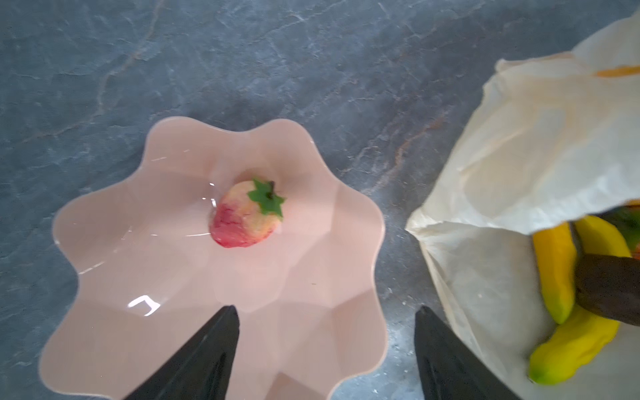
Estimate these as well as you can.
After mirroring the image left-to-right, is the peach-pink wavy dish at column 158, row 277 on the right or left side? right
For someone facing the lens head-on, which arm, right or left, would have to reach across their body to touch the peach-pink wavy dish at column 158, row 277? left
